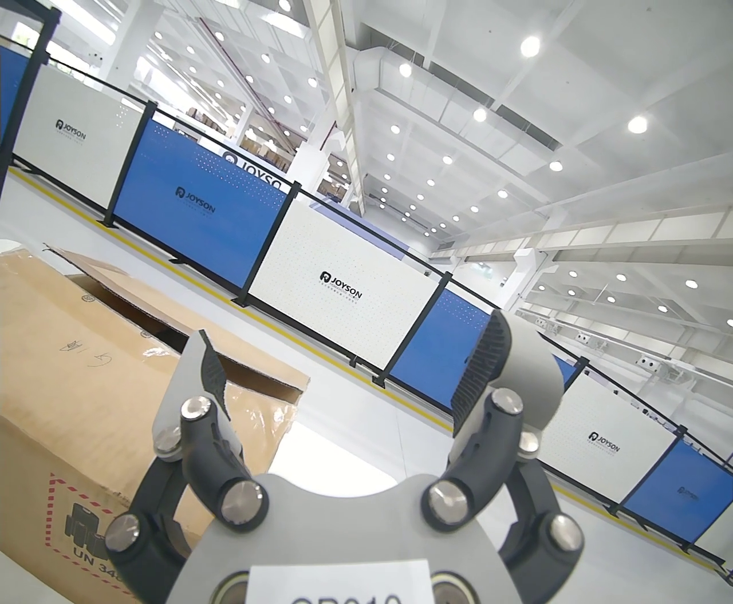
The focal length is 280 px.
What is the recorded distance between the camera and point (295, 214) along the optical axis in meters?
2.37

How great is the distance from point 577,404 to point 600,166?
5893 mm

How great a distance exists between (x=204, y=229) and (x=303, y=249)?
2.955ft

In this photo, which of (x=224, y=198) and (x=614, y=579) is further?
(x=224, y=198)

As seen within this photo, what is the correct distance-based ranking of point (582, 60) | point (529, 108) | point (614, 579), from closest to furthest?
point (614, 579)
point (582, 60)
point (529, 108)

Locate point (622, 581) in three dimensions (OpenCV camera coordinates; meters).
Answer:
(1.638, 1.747, 1.484)

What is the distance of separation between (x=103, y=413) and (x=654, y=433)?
3.84 metres

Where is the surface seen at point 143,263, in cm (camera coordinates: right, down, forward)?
(-168.6, -28.9, 209.4)

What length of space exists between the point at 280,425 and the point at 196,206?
2.66 metres

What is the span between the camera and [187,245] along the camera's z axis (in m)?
2.45

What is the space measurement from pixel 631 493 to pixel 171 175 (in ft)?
17.17

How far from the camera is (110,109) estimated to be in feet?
6.82

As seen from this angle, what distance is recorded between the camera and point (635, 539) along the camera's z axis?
6.819 ft

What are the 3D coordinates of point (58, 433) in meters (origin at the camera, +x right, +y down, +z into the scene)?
(-0.190, 0.083, 0.160)

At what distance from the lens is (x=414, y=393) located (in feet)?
8.28

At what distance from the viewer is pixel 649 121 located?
423.7 cm

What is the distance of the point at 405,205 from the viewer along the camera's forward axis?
9094 mm

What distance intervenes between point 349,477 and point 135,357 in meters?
0.39

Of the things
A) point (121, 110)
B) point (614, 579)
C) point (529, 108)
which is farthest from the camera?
point (529, 108)

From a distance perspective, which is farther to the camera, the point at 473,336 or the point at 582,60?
the point at 582,60

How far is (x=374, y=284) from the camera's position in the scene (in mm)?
2414

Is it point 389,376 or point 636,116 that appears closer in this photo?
point 389,376

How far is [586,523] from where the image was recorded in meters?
1.96
